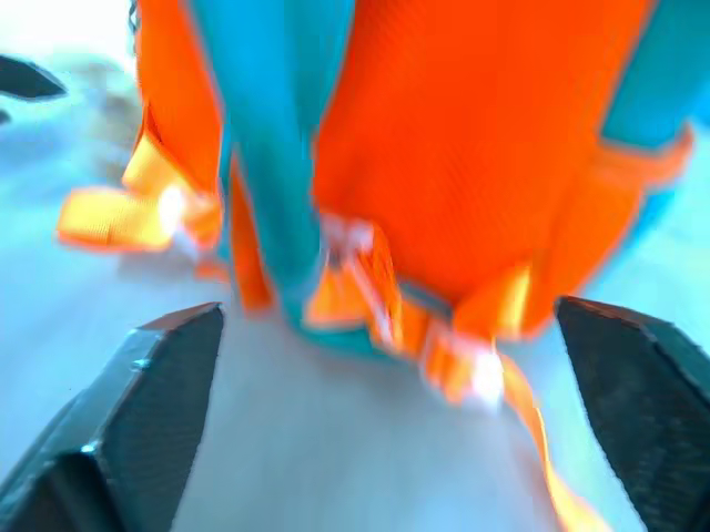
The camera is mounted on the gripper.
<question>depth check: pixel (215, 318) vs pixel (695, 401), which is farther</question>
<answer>pixel (215, 318)</answer>
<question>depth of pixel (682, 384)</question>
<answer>6.4 cm</answer>
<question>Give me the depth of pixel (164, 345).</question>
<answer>7.3 cm</answer>
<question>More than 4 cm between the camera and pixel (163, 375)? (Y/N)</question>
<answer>Y</answer>
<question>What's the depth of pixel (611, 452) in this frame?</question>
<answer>8.1 cm</answer>
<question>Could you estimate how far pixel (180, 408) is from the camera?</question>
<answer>7.7 cm</answer>
